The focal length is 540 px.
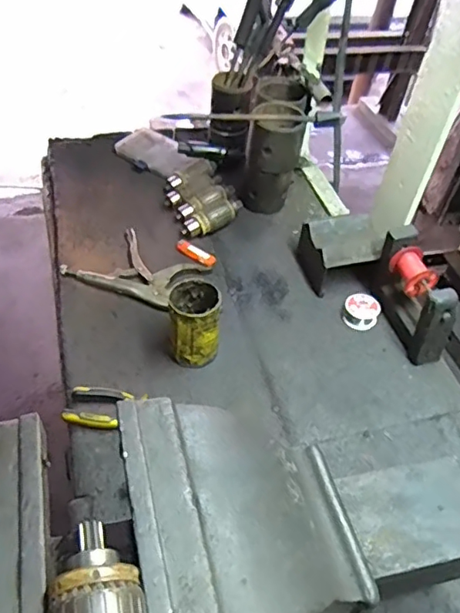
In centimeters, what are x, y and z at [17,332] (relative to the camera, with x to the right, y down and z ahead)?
(-74.9, 9.2, 190.4)

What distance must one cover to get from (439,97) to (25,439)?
3.015 ft

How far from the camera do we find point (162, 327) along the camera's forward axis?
87.4cm

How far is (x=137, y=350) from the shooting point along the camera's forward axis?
0.843 metres

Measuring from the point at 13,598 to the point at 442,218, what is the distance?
255.0 cm

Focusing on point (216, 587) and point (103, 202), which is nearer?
point (216, 587)

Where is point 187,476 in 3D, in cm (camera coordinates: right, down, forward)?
(-3.2, 12.8, 40.4)

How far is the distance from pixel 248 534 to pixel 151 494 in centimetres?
7.7

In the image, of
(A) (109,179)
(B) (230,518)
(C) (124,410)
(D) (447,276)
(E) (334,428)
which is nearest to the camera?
(B) (230,518)

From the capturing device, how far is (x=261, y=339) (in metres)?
0.869

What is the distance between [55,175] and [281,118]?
0.528 m

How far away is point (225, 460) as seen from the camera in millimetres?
432

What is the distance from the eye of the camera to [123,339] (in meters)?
0.853

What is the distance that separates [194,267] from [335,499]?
556 millimetres

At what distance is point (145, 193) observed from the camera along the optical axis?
1.119 meters

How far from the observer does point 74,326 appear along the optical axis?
33.86 inches

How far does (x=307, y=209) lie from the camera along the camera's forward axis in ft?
3.642

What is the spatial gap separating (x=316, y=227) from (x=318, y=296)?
0.116 m

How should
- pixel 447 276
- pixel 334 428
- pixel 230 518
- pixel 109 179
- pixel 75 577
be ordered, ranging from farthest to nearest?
pixel 447 276
pixel 109 179
pixel 334 428
pixel 230 518
pixel 75 577

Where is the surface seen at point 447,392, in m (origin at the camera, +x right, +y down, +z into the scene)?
(0.325, 0.129, 0.815)

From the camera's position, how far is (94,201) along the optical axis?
1.117 metres

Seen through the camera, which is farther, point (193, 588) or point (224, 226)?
point (224, 226)

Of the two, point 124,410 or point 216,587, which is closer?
point 216,587
